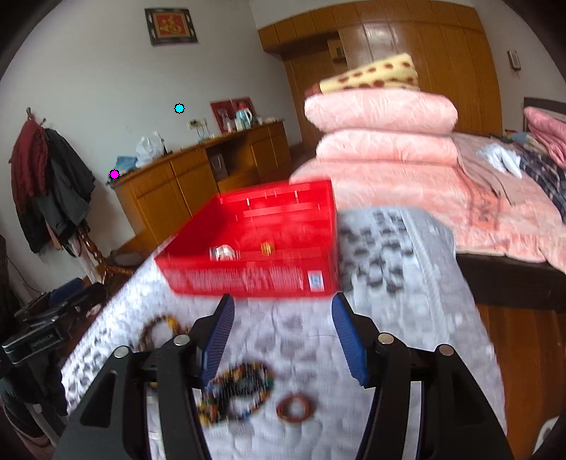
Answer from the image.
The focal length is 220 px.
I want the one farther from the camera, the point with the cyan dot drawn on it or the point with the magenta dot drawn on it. The point with the cyan dot drawn on it.
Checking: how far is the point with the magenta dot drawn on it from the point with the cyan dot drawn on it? Approx. 44.8 in.
